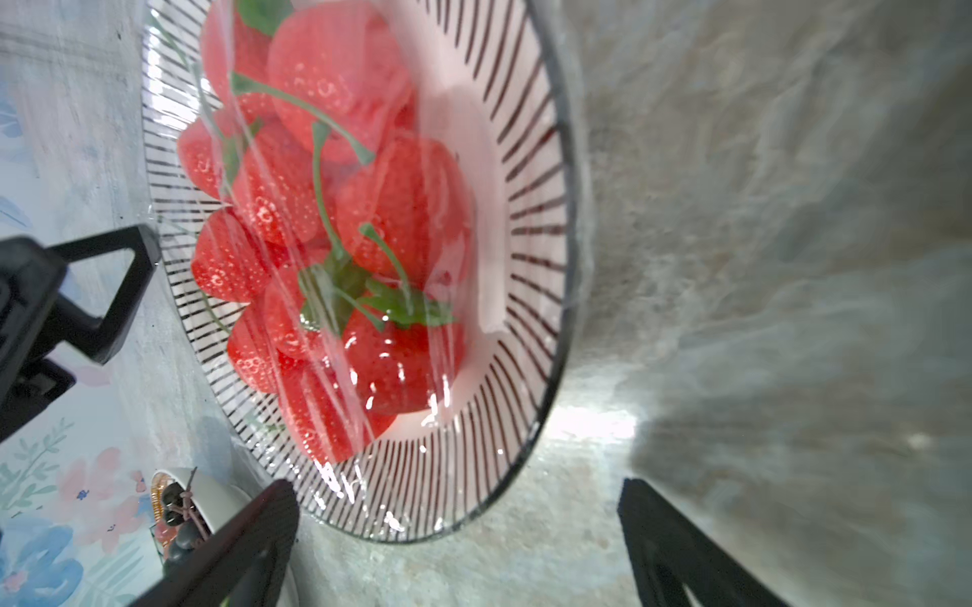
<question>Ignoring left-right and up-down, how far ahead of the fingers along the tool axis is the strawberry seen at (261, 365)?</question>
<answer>1.8 inches</answer>
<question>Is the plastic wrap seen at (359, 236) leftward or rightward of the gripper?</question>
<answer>left</answer>
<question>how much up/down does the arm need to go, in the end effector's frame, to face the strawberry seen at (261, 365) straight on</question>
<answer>0.3 inches up</answer>
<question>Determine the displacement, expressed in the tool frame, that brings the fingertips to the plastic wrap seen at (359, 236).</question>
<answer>1.3 inches left, 2.3 inches up and 1.4 inches forward</answer>
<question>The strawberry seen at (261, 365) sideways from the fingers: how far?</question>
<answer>3.2 inches left</answer>
